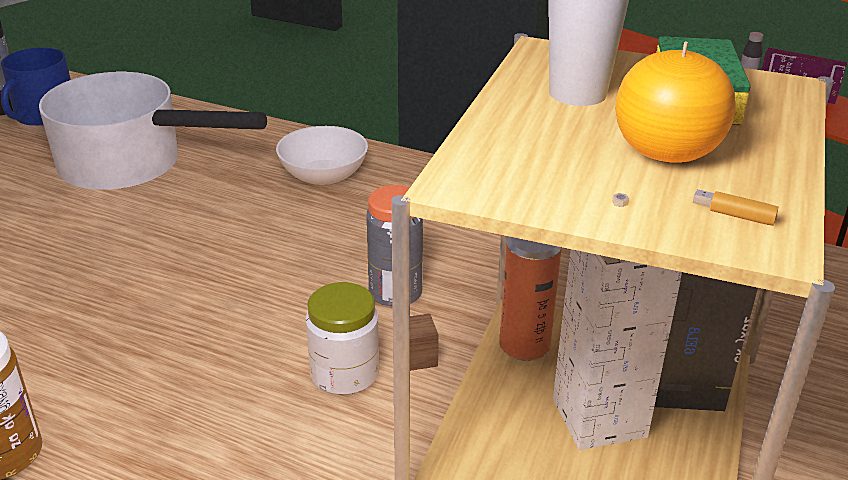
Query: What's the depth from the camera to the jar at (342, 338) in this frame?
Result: About 870 mm
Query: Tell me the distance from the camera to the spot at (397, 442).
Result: About 742 mm
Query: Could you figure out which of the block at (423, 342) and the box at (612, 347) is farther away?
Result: The block
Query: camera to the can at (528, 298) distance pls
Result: About 894 mm
